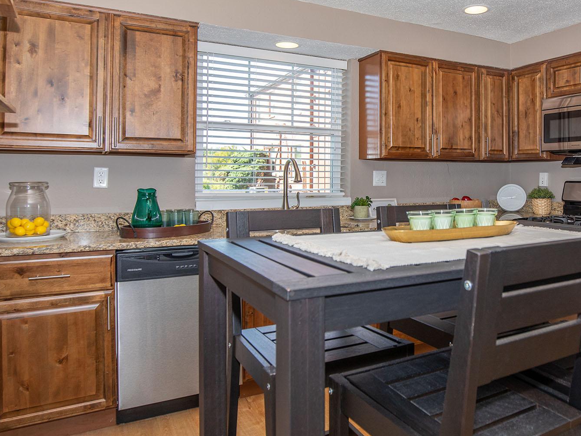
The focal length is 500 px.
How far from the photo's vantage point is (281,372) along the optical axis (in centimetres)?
104

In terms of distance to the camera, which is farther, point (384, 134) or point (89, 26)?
point (384, 134)

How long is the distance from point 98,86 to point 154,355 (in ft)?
4.65

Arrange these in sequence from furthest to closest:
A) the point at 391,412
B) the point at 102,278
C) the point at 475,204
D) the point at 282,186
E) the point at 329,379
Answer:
the point at 282,186 → the point at 475,204 → the point at 102,278 → the point at 329,379 → the point at 391,412

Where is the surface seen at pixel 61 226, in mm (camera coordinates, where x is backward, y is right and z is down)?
(-3034, -1270, 39)

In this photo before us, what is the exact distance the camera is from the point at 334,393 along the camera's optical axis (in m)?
1.32

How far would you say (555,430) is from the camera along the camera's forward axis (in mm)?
1045

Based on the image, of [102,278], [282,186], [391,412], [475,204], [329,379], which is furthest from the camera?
[282,186]

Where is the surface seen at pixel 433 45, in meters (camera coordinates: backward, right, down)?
(-3.71, 1.11, -1.34)

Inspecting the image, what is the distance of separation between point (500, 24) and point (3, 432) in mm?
3847

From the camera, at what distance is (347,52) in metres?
3.60

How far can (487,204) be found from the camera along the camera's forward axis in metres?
4.29

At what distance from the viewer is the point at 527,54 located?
3.85 metres

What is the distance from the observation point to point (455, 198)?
13.5 feet

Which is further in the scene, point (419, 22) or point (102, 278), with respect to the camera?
point (419, 22)

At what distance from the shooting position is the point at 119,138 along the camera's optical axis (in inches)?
111

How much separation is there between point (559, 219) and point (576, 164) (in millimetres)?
475

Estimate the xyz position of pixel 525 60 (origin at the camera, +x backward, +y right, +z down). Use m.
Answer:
(-3.87, 1.95, -1.30)

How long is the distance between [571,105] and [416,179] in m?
1.29

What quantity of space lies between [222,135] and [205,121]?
0.50 ft

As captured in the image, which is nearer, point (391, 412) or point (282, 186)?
point (391, 412)

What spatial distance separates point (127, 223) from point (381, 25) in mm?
2176

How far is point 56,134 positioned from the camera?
2.73 m
